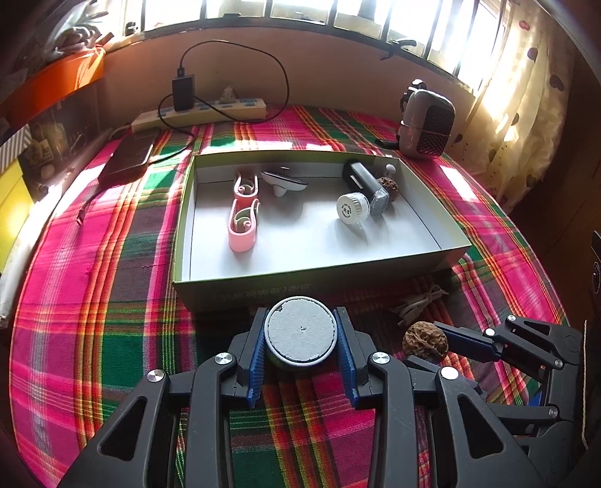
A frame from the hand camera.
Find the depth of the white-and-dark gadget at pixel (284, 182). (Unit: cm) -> 20.2 centimeters
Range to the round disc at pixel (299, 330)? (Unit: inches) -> 4.0 inches
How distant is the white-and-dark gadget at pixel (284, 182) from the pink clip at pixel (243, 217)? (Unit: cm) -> 5.2 centimeters
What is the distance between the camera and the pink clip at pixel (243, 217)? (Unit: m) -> 0.179 meters
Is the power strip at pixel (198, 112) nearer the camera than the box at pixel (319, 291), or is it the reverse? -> The box
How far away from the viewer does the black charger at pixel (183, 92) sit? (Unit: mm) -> 296 millimeters
